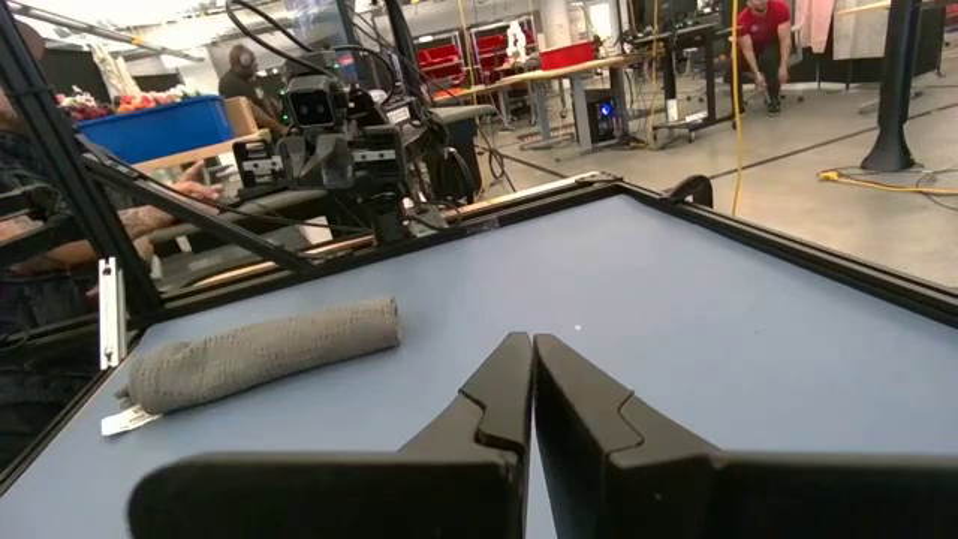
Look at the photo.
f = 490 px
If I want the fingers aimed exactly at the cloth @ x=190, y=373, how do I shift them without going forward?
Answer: 26.1cm left and 17.3cm down to line up with the cloth @ x=190, y=373.
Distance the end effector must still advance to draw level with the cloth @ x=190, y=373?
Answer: It's 26.3cm.
